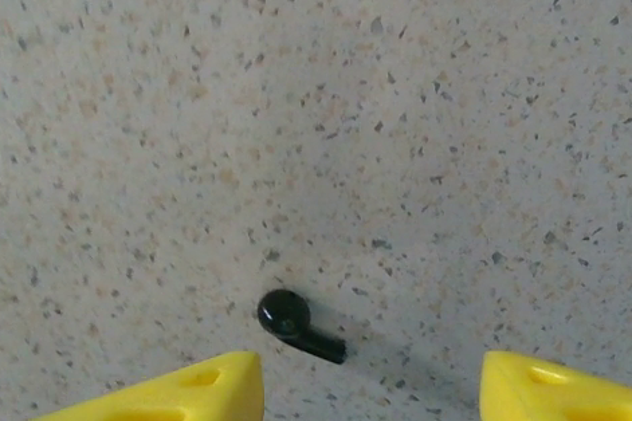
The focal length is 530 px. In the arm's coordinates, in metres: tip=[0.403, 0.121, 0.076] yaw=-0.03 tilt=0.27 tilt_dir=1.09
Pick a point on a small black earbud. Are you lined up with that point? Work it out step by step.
Small black earbud: at (297, 325)
Spot straight below the gripper: (343, 248)
Gap right in the picture ≈ -0.014 m
Gap up in the picture ≈ -0.018 m
Picture right, in the arm's axes = (cos(yaw), sin(yaw)) = (cos(-0.03), sin(-0.03)) = (1.000, -0.030)
Picture up, in the arm's axes = (-sin(yaw), cos(yaw)) = (0.030, 1.000)
Move = gap right · picture right + gap up · picture up = -0.014 · (1.000, -0.030) + (-0.018) · (0.030, 1.000) = (-0.015, -0.018) m
Goal = tip + move = (0.403, 0.121) + (-0.015, -0.018) = (0.388, 0.103) m
Length of the move = √((-0.015)² + (-0.018)²) = 0.023 m
Lined up (within 0.02 m)? 0.023 ≥ 0.02, so no
